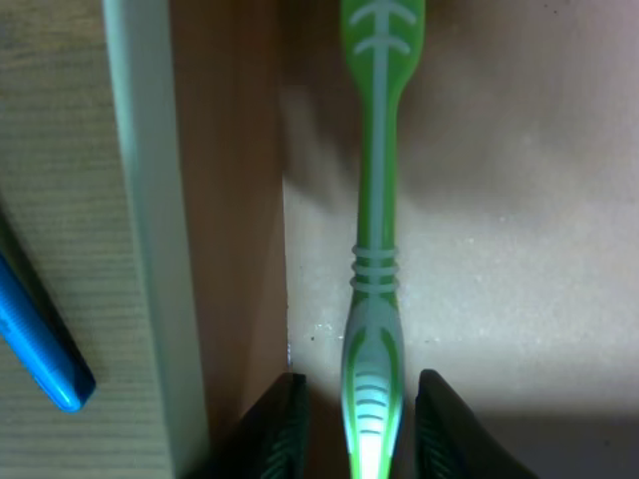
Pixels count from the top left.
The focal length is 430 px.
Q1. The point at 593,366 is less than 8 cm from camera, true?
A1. No

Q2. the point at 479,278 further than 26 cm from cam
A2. No

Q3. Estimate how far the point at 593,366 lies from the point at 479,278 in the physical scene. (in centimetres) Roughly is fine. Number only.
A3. 6

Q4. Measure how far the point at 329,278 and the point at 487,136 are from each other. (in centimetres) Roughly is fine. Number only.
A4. 7

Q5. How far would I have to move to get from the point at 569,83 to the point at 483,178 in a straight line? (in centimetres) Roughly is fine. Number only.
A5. 4

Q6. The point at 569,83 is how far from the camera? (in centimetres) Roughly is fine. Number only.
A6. 12

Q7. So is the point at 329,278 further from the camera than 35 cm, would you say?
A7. No

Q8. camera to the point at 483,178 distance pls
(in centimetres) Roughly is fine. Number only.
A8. 13

